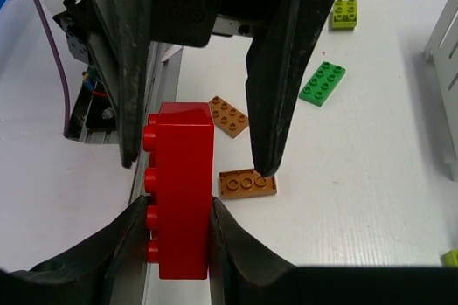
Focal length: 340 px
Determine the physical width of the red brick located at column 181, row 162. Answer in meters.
The red brick located at column 181, row 162: about 0.023 m.
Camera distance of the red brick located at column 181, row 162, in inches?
Close to 4.6 in.
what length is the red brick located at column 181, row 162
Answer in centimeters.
Around 6.8 cm long.
